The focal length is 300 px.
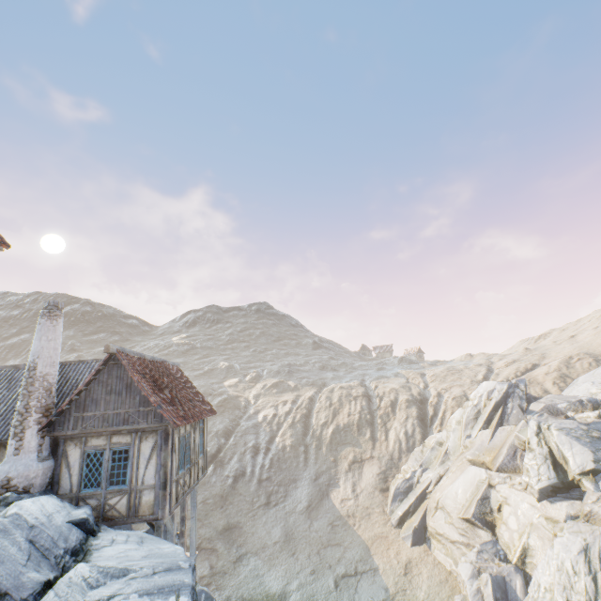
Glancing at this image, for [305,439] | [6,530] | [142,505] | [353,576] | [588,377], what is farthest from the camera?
[305,439]

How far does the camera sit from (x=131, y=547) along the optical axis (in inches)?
326

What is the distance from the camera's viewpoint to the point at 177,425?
10797mm

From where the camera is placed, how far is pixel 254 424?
43.6m

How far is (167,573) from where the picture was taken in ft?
21.9

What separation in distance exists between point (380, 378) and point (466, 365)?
1591 centimetres

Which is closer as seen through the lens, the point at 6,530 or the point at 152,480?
the point at 6,530

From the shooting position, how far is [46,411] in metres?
10.9

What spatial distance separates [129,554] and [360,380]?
53.8m

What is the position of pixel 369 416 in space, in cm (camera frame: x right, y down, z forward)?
(971, 1632, 4228)

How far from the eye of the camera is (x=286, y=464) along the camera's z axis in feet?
115

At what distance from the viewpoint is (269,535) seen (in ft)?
86.1

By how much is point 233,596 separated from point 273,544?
5353 mm

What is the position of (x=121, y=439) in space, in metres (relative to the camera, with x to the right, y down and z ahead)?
(-6.57, 5.12, 11.03)

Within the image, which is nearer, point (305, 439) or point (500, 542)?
point (500, 542)

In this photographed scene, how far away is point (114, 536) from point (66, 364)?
846cm

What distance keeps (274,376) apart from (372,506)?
39876 millimetres

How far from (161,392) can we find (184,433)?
2.09m

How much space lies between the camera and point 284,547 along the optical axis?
974 inches

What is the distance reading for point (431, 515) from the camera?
2409 cm

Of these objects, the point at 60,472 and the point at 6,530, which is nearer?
the point at 6,530

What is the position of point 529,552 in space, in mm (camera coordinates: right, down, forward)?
(13281, 14644, 17453)

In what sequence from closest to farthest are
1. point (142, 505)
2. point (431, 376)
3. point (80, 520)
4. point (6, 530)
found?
point (6, 530)
point (80, 520)
point (142, 505)
point (431, 376)
